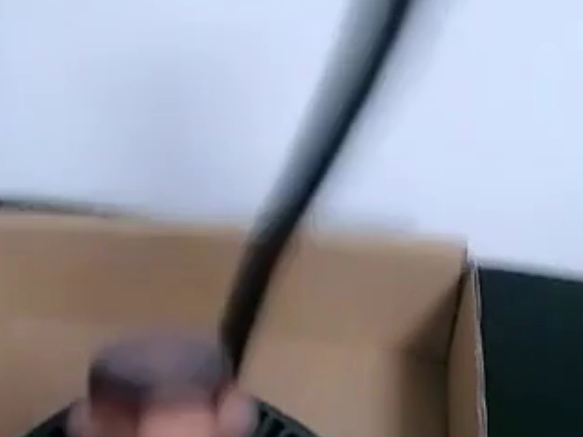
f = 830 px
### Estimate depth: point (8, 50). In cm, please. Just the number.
31.8

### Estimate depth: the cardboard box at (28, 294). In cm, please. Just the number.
31.5

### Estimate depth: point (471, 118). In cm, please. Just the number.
29.5

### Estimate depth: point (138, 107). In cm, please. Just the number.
31.7

